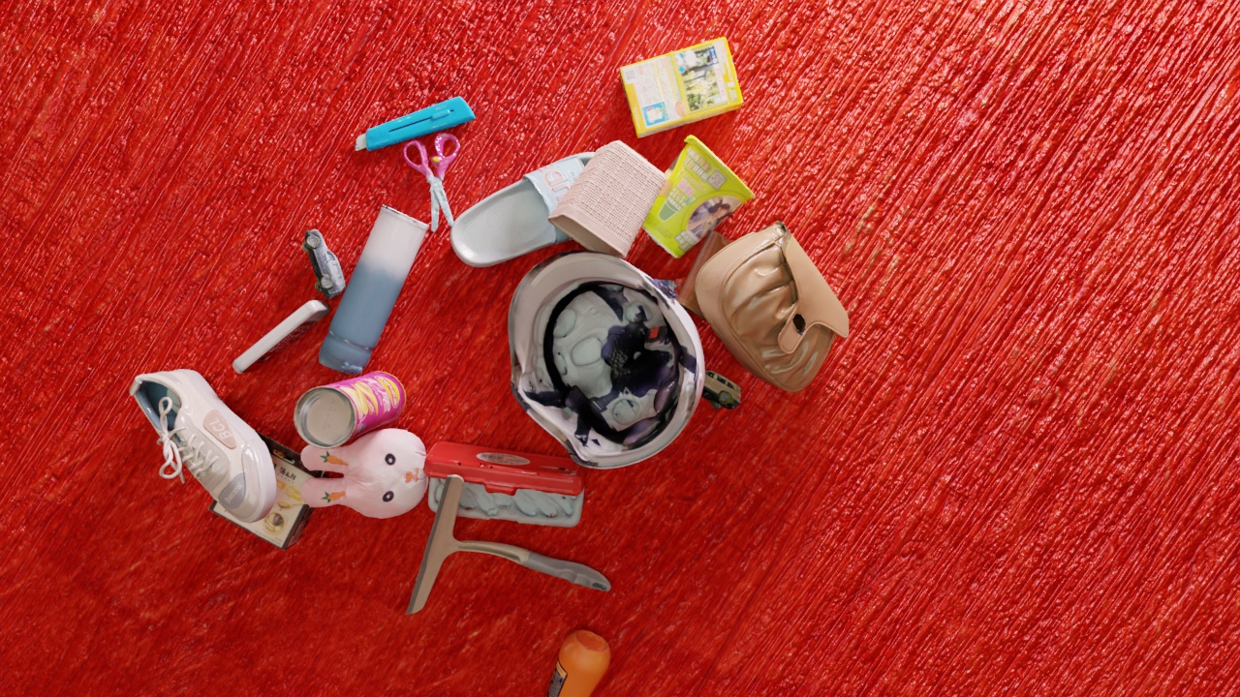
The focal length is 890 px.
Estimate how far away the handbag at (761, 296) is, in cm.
107.2
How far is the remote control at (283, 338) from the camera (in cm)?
113.8
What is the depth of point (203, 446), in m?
1.046
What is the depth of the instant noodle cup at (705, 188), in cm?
109.7
